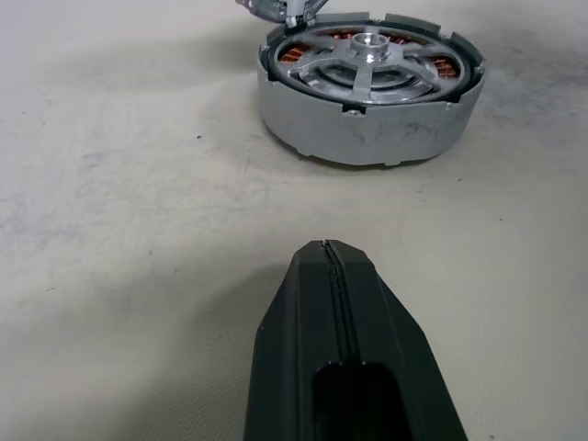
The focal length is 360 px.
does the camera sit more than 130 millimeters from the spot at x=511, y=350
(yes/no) No
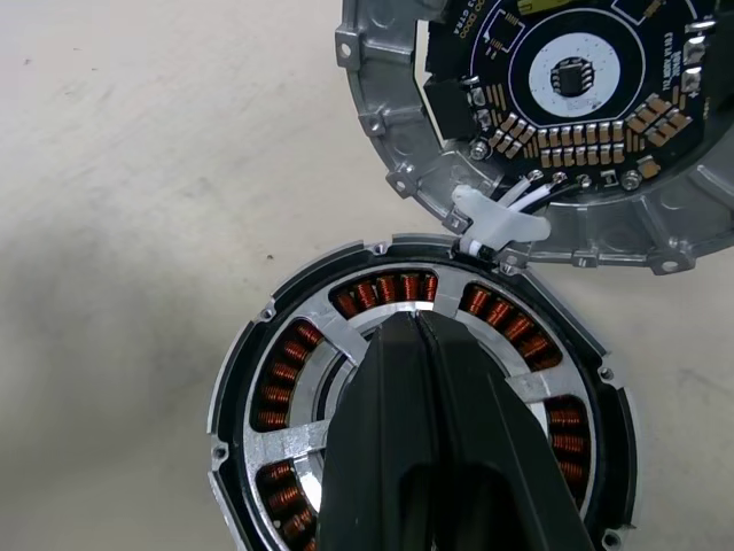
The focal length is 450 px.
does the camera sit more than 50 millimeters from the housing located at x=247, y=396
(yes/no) Yes
